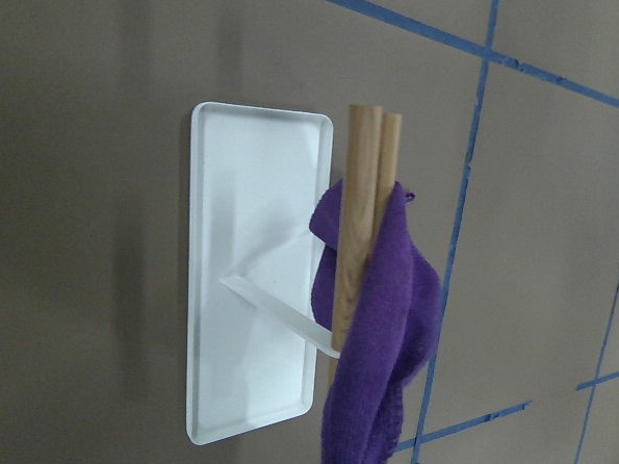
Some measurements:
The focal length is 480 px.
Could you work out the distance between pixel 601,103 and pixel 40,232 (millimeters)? 614 mm
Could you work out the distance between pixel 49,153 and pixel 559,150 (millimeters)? 517 mm
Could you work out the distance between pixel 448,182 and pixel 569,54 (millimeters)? 221 mm
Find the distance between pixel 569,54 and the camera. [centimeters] 52.6 cm
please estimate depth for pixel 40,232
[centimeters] 27.4 cm
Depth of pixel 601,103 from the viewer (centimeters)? 58.4 cm
